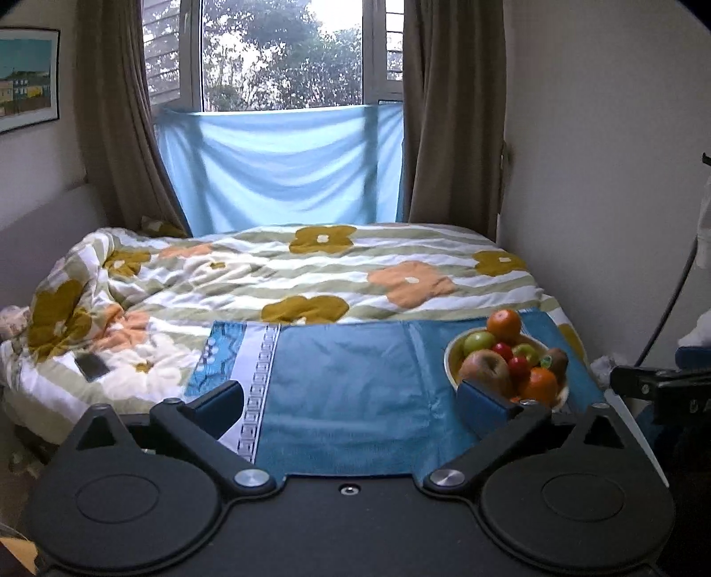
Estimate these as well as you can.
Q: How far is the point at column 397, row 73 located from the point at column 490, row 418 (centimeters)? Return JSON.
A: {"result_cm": 183.2}
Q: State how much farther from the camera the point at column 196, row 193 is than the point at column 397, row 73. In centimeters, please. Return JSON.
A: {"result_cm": 22.1}
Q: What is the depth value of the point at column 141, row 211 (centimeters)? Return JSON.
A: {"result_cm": 156.5}
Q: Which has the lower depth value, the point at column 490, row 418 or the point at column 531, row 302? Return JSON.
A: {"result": "point at column 490, row 418"}
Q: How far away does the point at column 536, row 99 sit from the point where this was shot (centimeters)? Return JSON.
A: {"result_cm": 105.2}
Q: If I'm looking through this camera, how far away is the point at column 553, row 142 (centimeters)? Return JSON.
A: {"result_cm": 103.4}
